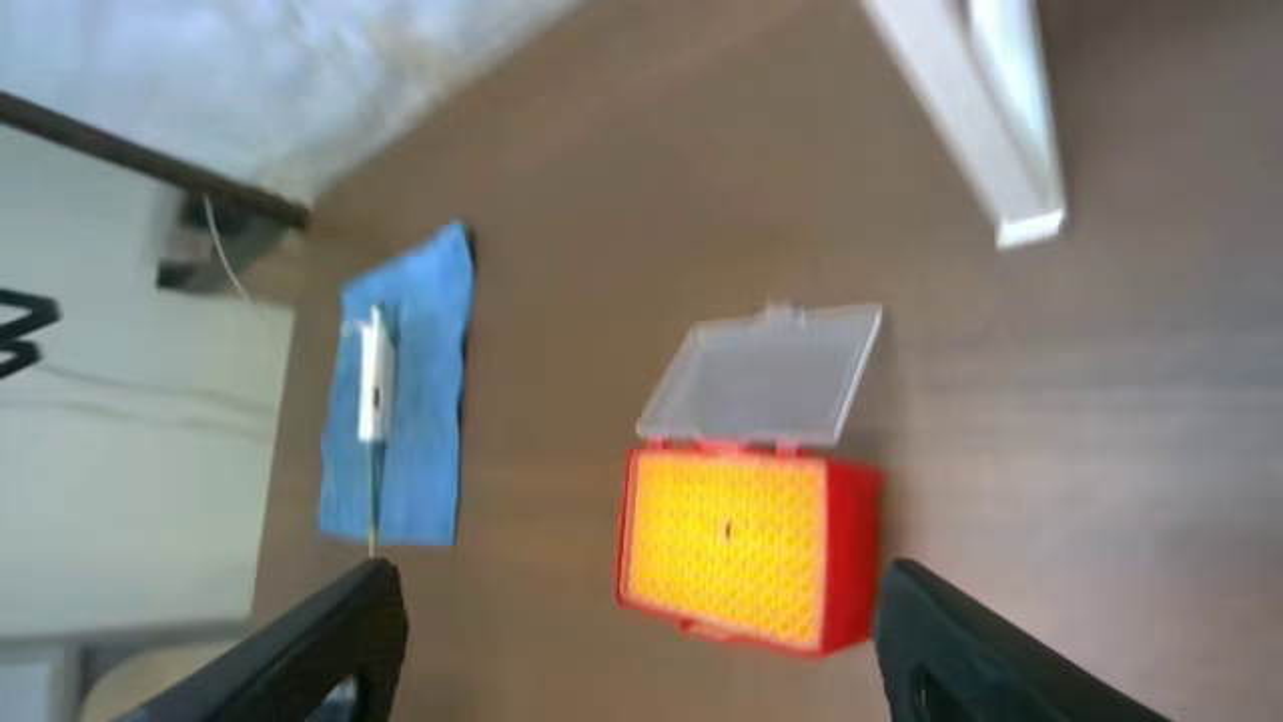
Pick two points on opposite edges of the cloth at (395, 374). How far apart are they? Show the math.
Real span ≈ 30.6 cm
Opposite edges: (384, 542), (404, 256)
Span in the image = √((404 − 384)² + (542 − 256)²) = 287 px
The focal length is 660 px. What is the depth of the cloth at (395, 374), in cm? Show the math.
Depth = focal length × real span ÷ span in the image = 660 × 30.6 ÷ 287 = 70.4 cm
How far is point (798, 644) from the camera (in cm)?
27.9
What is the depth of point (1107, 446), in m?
0.263
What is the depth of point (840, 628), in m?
0.286
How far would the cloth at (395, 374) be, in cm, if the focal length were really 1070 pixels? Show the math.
Depth = focal length × real span ÷ span in the image = 1070 × 30.6 ÷ 287 = 114.1 cm
